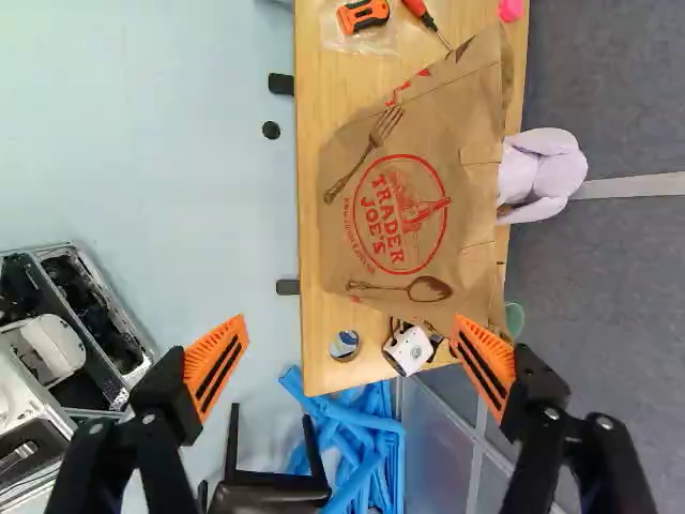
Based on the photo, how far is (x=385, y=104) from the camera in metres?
0.342

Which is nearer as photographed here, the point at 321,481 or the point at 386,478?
the point at 321,481

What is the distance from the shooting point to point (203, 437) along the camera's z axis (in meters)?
1.222

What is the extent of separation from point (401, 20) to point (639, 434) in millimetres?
1015

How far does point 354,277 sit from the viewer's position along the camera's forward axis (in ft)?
1.574

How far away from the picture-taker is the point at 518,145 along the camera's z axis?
22.73 inches

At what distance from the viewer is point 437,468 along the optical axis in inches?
47.92

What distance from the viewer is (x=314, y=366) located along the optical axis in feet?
1.923

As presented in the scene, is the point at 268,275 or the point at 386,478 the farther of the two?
the point at 386,478

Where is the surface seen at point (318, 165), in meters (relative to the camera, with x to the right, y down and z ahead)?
(-0.066, -0.203, 0.510)

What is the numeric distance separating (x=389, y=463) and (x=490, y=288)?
1.616 meters

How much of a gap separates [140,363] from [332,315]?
91.8 cm

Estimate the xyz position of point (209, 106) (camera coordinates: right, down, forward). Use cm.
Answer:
(-56.0, -63.5, 100.3)

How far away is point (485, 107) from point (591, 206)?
1.683 feet

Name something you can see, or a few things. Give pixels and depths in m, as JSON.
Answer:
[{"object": "bag", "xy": [400, 221], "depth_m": 0.398}]

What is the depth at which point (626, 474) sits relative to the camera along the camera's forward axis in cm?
8.1

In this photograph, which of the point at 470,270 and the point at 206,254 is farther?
the point at 206,254

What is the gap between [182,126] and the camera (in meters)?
0.982
